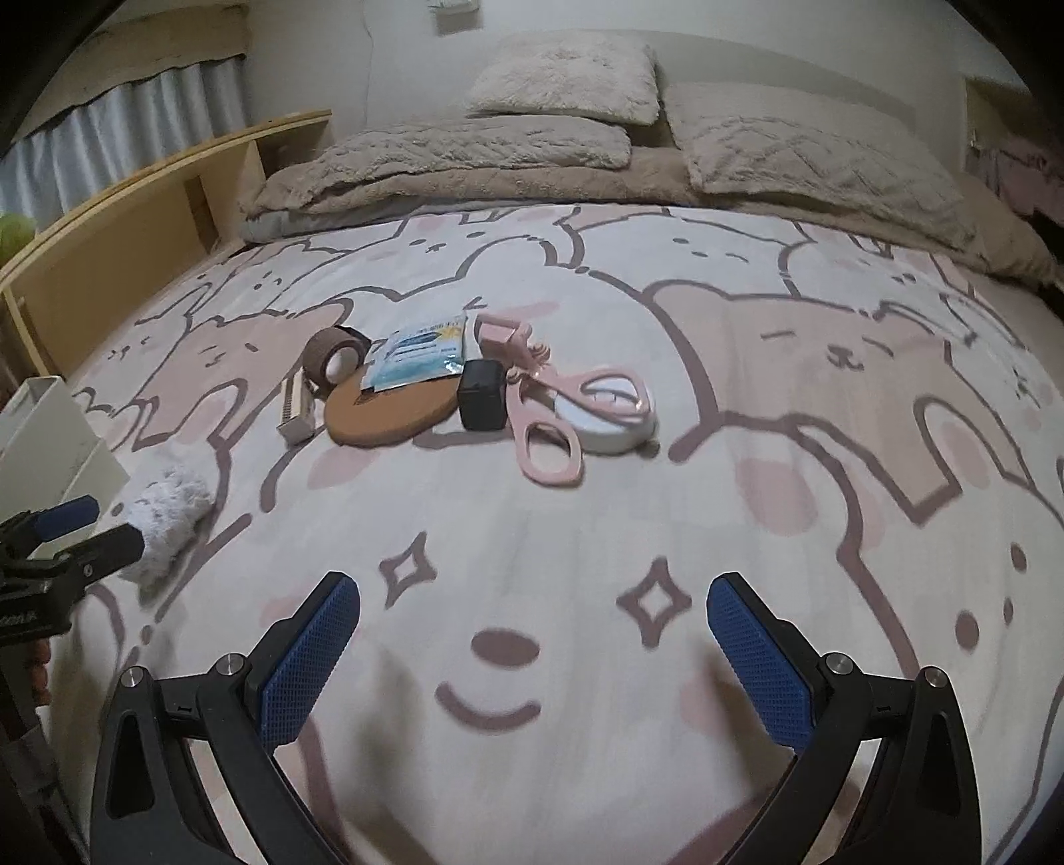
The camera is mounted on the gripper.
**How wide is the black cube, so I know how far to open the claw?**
roughly 2.4 cm

